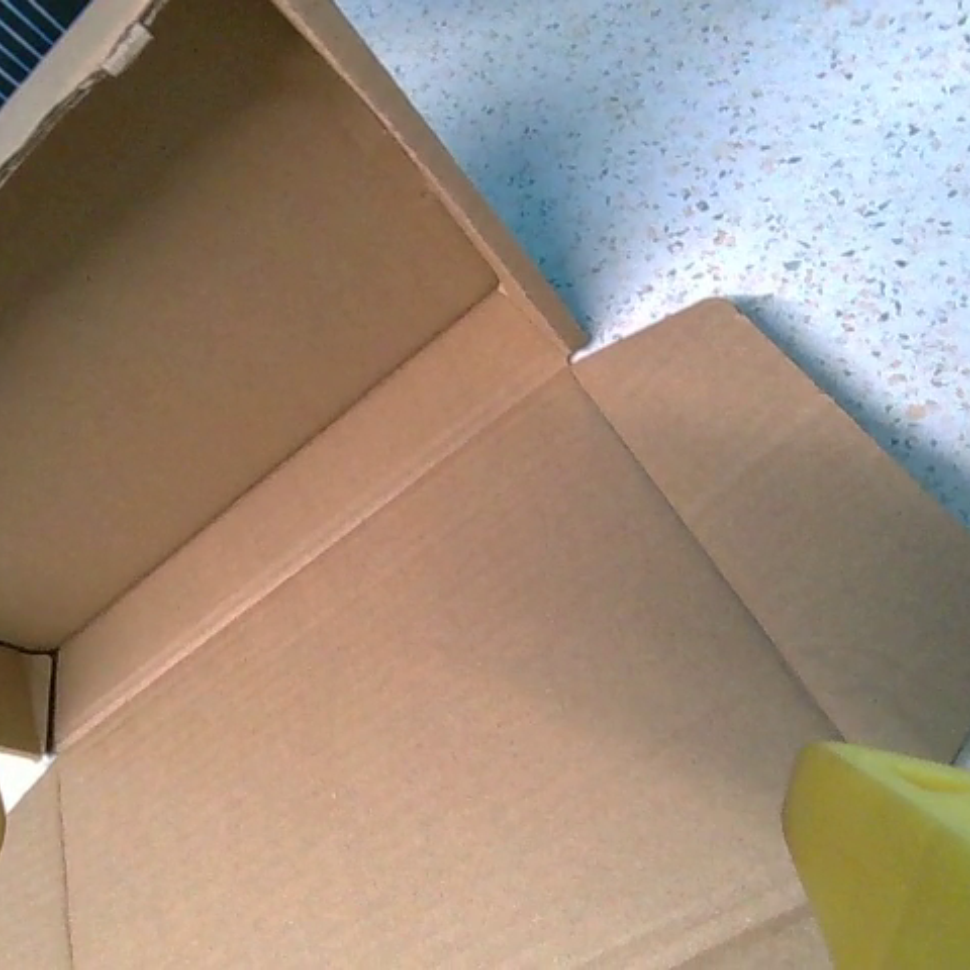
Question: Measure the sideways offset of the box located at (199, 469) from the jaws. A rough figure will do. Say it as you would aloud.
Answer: left: seven centimetres

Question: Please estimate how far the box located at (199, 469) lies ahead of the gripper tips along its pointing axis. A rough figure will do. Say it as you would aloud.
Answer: twenty-two centimetres

